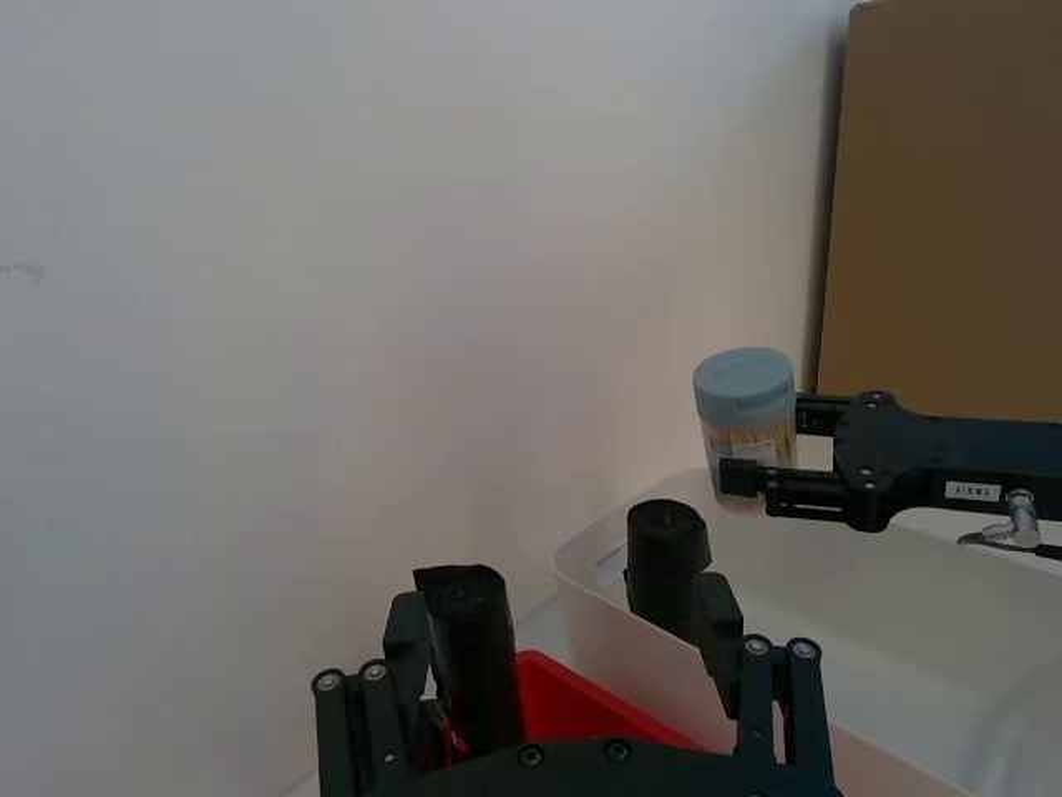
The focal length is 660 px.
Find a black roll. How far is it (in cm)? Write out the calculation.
Position in the image: (467, 598)
Edges: (439, 665), (513, 648)
Size in the image = √((513 - 439)² + (665 - 648)²) = 76 px
Physical size ≈ 4.1 cm
Distance from the camera = focal length · physical size / size in the image = 660 · 4.1 / 76 = 35.6 cm
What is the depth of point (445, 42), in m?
0.403
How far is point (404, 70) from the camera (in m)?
0.387
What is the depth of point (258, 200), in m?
0.341
